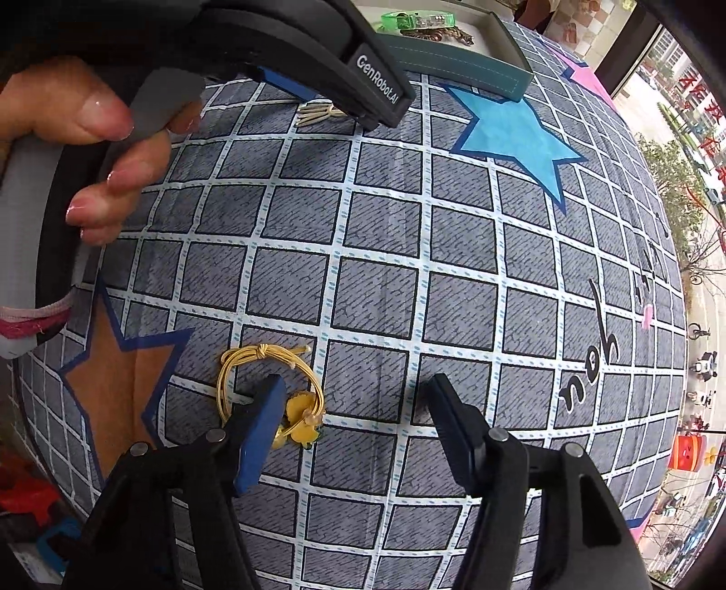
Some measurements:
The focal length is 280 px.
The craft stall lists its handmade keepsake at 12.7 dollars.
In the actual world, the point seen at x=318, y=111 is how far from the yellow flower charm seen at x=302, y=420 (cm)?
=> About 18.6 cm.
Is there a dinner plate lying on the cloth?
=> No, there isn't one.
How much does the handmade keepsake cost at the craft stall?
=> It costs 12.7 dollars.
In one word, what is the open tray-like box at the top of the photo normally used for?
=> Storage
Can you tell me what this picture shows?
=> A hand holds a gripper device over a grey checked cloth with colourful stars, where a coil of yellow cord lies near another pair of gripper jaws, with a street visible through the window.
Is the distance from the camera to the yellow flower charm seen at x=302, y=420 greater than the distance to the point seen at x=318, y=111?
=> No.
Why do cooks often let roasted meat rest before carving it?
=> Resting helps the meat keep more of its juices when it is cut.
